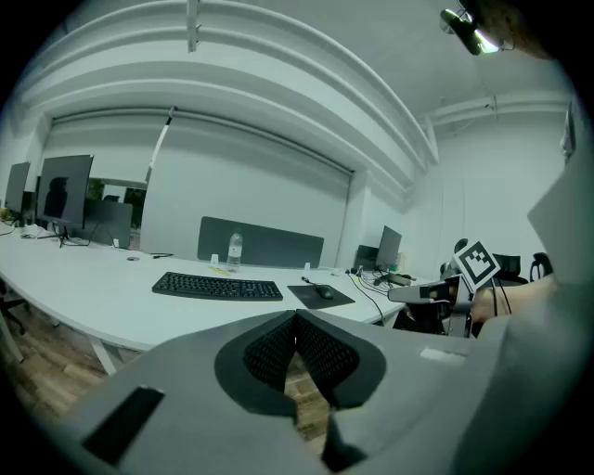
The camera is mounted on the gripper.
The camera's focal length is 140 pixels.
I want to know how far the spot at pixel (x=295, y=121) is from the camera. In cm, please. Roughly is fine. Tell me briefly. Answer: Measured from the camera, the spot at pixel (x=295, y=121) is 88 cm away.
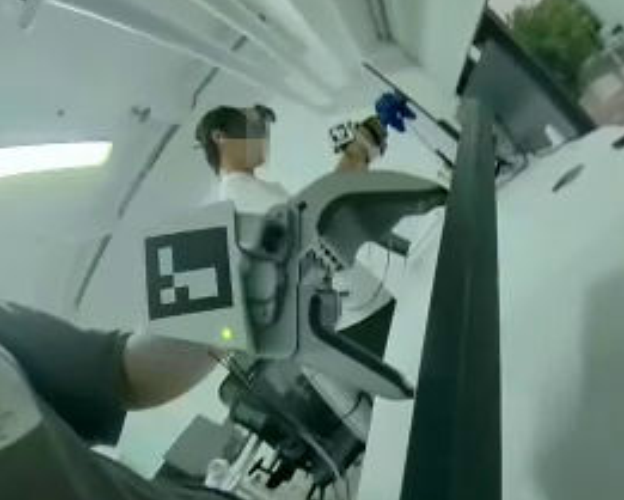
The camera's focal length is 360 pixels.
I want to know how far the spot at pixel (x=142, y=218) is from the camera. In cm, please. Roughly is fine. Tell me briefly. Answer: Measured from the camera, the spot at pixel (x=142, y=218) is 409 cm away.
